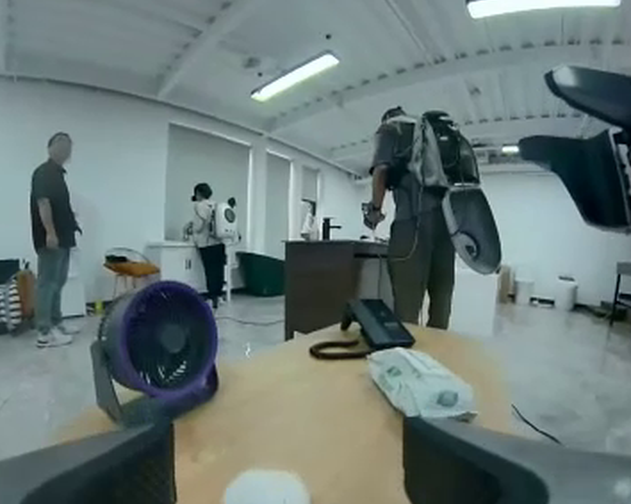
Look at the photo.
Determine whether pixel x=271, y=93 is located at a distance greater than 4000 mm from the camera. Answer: nope
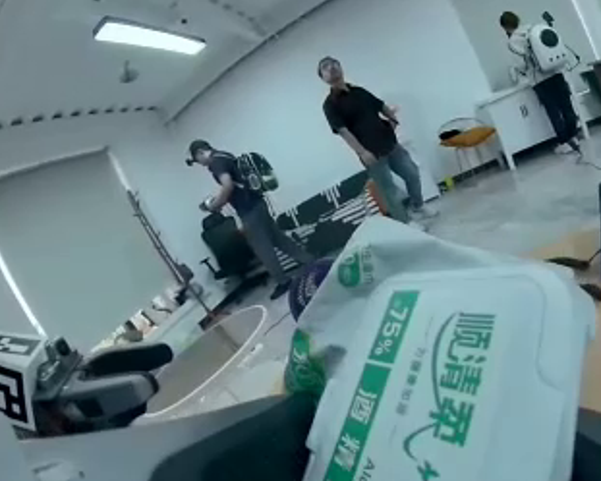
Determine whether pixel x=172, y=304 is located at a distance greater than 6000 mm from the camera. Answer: nope
